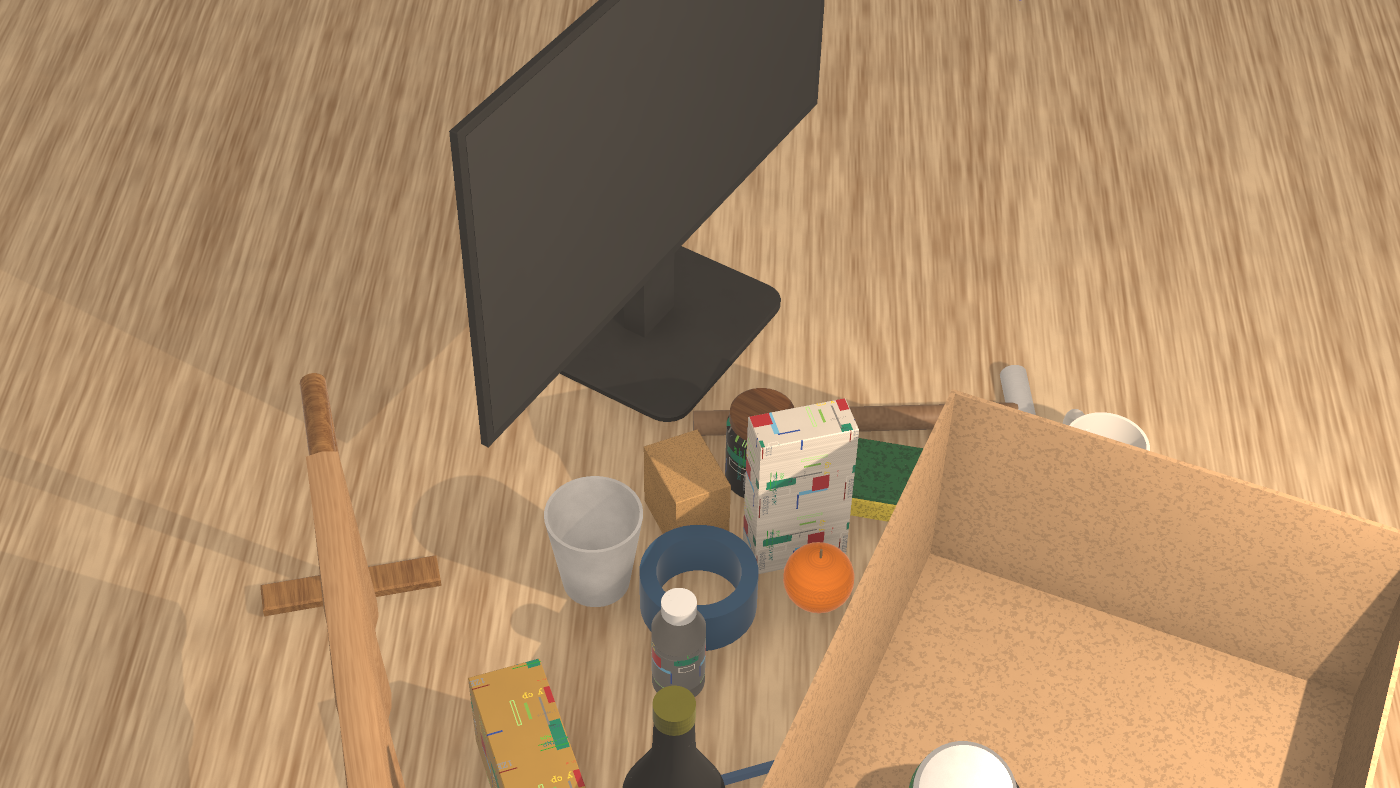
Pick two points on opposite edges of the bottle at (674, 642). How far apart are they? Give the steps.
Actual size ≈ 4.6 cm
Opposite edges: (651, 642), (705, 642)
Size in the image = 705 - 651 = 54 px
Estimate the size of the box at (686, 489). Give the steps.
Actual size ≈ 8.8 cm
Opposite edges: (684, 433), (688, 524)
Size in the image = √((688 - 684)² + (524 - 433)²) = 91 px
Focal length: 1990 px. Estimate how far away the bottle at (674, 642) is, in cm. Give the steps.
Depth = focal length × actual size / size in the image = 1990 × 4.6 / 54 = 169.5 cm
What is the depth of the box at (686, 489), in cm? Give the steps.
Depth = focal length × actual size / size in the image = 1990 × 8.8 / 91 = 192.4 cm
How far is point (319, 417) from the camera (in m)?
1.567
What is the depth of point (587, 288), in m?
1.834
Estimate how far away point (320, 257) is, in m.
2.107
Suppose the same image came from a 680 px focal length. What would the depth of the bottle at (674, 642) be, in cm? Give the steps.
Depth = focal length × actual size / size in the image = 680 × 4.6 / 54 = 57.9 cm
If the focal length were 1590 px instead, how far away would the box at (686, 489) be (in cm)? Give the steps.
Depth = focal length × actual size / size in the image = 1590 × 8.8 / 91 = 153.8 cm
